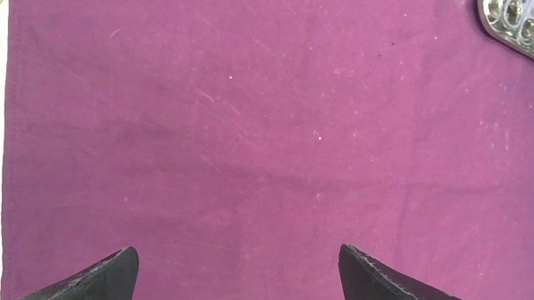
How far is it, along the gripper's heading, from the fingertips to the maroon cloth near (235, 128)? Report lengths in mm.

126 mm.

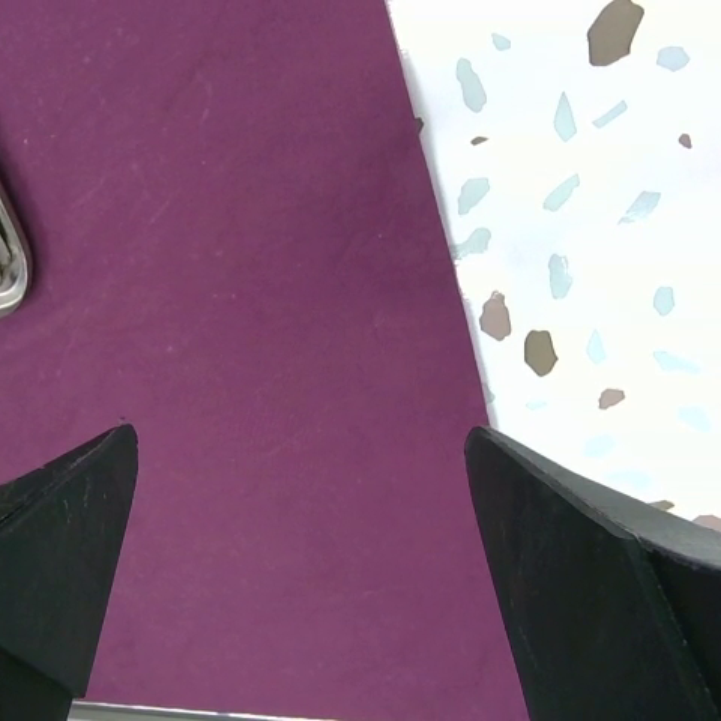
How far is it, along the gripper's heading, from the fingertips to the maroon cloth near (209, 161)? Report lengths in mm.

133 mm.

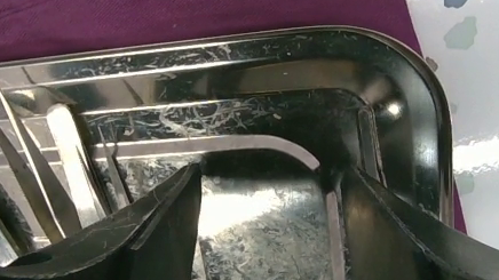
How far is it, along the gripper's heading, from the fingertips to the shiny rectangular steel tray near (274, 110)? Report lengths in mm.

15 mm.

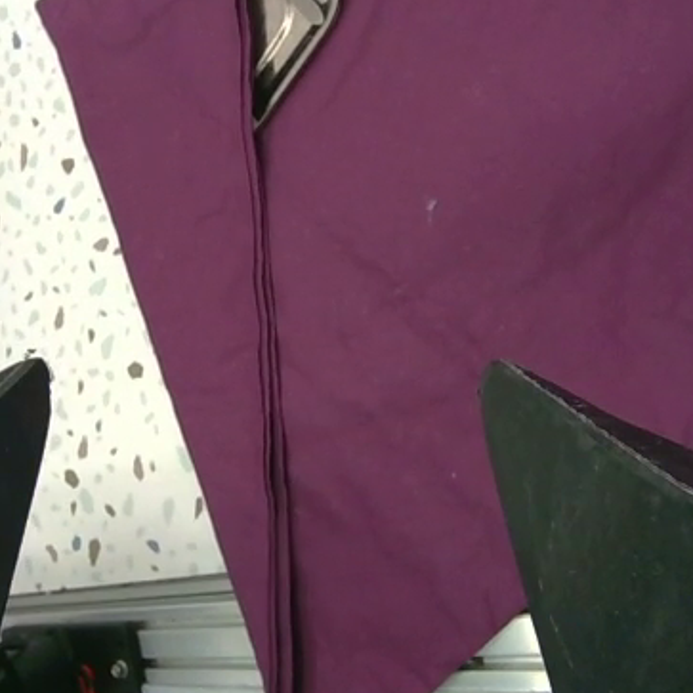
How far is it, along the gripper's heading, from the fingertips to the maroon cloth near (567, 149)? Report lengths in mm.

228 mm.

